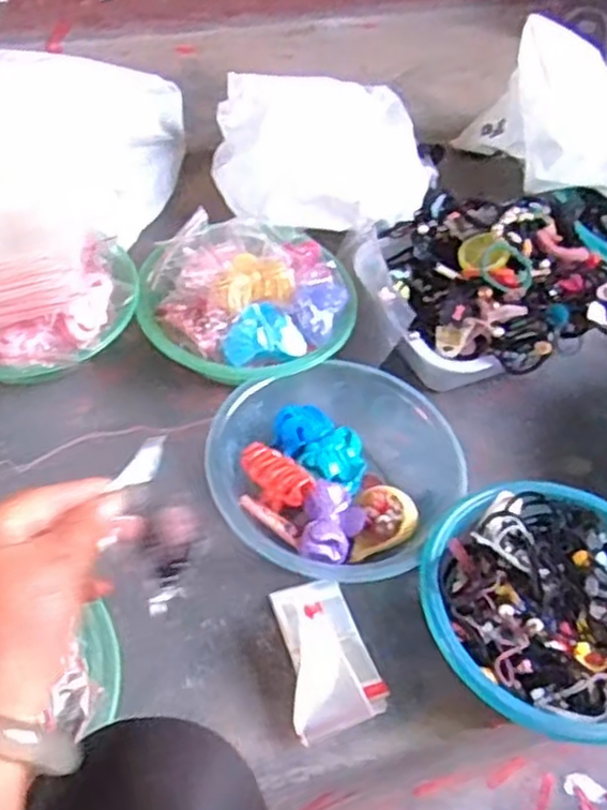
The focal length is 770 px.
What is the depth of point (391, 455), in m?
0.71
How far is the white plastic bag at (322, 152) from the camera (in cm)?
98.9
